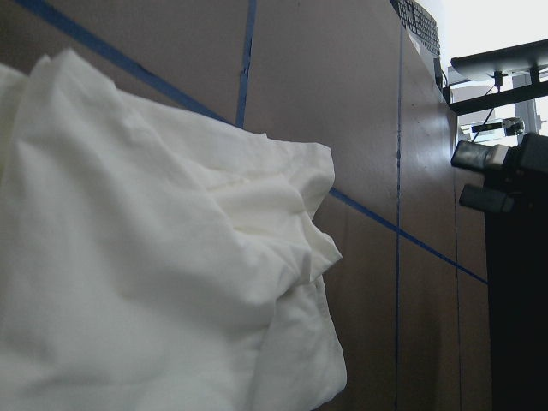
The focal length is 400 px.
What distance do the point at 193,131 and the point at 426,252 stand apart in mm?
621

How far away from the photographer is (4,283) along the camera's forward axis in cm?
17.7

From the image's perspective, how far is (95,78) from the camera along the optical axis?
0.663 ft

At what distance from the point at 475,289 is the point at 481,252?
167 millimetres

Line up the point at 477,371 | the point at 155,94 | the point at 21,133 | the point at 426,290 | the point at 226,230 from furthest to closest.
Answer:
1. the point at 477,371
2. the point at 426,290
3. the point at 155,94
4. the point at 226,230
5. the point at 21,133

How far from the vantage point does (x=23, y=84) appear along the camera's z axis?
0.196 meters

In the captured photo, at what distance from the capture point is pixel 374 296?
1.806 ft

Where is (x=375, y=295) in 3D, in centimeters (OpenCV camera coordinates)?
(14.0, 12.2, 55.3)

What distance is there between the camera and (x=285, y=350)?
1.203 feet

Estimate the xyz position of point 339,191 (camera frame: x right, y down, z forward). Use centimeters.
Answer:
(8.1, -2.0, 49.4)

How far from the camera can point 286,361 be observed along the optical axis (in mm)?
366

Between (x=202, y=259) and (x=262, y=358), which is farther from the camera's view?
(x=262, y=358)

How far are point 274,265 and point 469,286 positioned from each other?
0.923 metres

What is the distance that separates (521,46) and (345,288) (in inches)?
31.15

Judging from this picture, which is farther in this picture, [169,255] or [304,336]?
[304,336]

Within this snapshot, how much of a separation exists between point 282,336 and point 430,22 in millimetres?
1220

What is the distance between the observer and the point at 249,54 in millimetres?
367

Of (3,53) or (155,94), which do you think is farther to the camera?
(155,94)

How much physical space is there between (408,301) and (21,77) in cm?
61.5

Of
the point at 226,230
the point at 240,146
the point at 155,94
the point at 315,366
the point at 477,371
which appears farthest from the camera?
the point at 477,371

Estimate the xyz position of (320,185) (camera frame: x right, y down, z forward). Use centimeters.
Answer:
(4.4, -2.2, 38.2)

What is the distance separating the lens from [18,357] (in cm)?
17.9

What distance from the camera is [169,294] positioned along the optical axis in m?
0.236
